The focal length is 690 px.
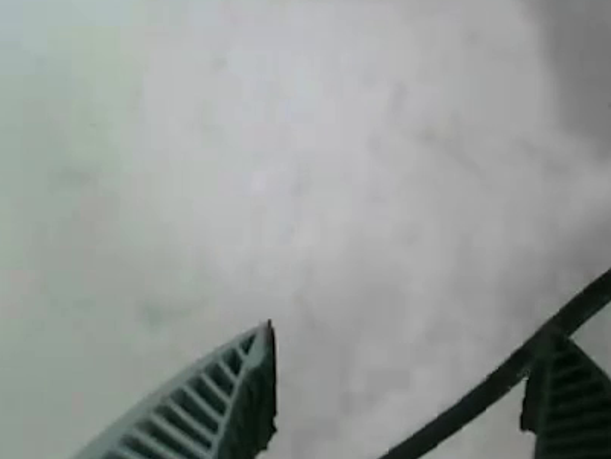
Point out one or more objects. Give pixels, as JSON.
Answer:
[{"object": "black cable", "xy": [438, 427]}]

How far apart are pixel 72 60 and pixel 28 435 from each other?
3.86 inches

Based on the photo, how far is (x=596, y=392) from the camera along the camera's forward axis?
110 mm

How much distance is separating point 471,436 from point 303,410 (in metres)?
0.037

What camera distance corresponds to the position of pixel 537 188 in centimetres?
16.3

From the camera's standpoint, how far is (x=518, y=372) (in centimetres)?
15.3

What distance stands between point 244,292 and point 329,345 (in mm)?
24

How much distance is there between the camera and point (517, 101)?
0.550 feet

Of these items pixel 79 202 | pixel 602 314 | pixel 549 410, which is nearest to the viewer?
pixel 549 410

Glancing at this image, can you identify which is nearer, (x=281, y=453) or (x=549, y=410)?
(x=549, y=410)

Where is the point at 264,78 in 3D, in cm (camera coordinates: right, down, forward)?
(-1.1, -3.9, 17.9)

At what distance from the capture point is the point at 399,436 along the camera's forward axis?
15.5 centimetres

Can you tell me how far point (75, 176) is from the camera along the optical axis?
0.181 m

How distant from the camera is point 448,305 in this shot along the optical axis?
0.160 metres

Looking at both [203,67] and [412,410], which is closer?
[412,410]

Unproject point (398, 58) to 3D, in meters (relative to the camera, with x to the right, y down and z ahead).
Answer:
(0.024, -0.043, 0.175)

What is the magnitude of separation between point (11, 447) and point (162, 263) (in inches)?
2.22

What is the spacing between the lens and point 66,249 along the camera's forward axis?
0.177 metres
